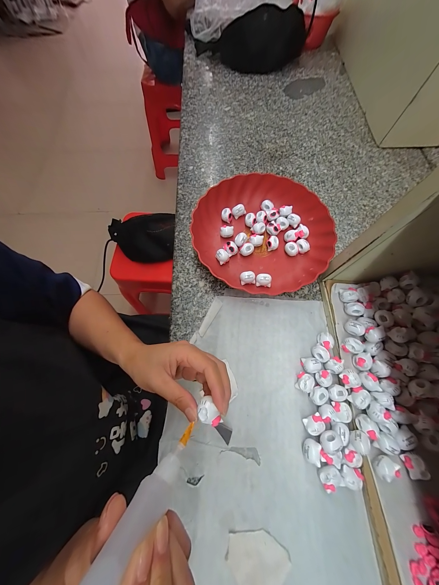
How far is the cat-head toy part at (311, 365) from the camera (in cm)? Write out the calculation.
Edge pixels: (301, 364), (322, 364)
Physical size ≈ 3.1 cm
Apparent size = 322 − 301 = 21 px
Focal length ≈ 190 px
Depth = focal length × physical size ÷ apparent size = 190 × 3.1 ÷ 21 = 28.0 cm
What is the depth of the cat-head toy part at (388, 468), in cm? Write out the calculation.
Edge pixels: (374, 458), (398, 478)
Physical size ≈ 3.8 cm
Apparent size = √((398 − 374)² + (478 − 458)²) = 31 px
Depth = focal length × physical size ÷ apparent size = 190 × 3.8 ÷ 31 = 23.3 cm
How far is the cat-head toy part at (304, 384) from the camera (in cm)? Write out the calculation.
Edge pixels: (297, 375), (315, 385)
Physical size ≈ 2.9 cm
Apparent size = √((315 − 297)² + (385 − 375)²) = 21 px
Depth = focal length × physical size ÷ apparent size = 190 × 2.9 ÷ 21 = 26.2 cm
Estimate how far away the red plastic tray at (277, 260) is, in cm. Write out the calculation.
Edge pixels: (190, 234), (336, 234)
Physical size ≈ 27.0 cm
Apparent size = 336 − 190 = 146 px
Depth = focal length × physical size ÷ apparent size = 190 × 27.0 ÷ 146 = 35.1 cm
